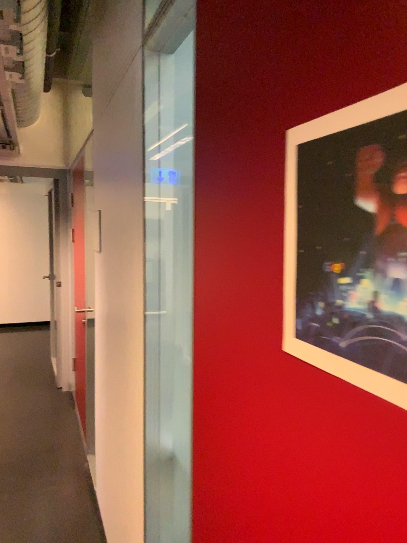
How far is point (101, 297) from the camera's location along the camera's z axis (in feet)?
6.17

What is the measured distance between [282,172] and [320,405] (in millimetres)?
287

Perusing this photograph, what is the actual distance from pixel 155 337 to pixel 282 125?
0.90 m

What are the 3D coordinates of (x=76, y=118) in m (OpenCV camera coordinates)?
(-1.18, -1.37, 4.21)

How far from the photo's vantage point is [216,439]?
82 cm

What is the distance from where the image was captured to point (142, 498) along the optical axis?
1.43 m

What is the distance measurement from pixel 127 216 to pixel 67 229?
107 inches

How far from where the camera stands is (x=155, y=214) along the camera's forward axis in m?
1.34

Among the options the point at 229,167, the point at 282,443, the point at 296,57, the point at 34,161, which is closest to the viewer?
the point at 296,57

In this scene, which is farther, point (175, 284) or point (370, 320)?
point (175, 284)

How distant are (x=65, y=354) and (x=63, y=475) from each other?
150 centimetres

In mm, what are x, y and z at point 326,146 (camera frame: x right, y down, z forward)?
(135, -129, 490)

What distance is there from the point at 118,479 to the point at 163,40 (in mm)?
1737

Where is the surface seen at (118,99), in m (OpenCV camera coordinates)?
(-0.33, -0.66, 1.79)

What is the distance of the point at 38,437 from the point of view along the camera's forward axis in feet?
11.6

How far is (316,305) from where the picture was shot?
0.51m

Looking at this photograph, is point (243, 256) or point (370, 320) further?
point (243, 256)

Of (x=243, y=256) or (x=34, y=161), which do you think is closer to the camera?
(x=243, y=256)

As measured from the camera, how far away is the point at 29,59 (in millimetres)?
2188

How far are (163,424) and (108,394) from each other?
0.68 meters

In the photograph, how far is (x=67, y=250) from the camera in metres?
4.28

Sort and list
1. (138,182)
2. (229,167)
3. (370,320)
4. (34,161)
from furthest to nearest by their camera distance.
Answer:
(34,161) > (138,182) > (229,167) > (370,320)

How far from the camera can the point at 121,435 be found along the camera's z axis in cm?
193
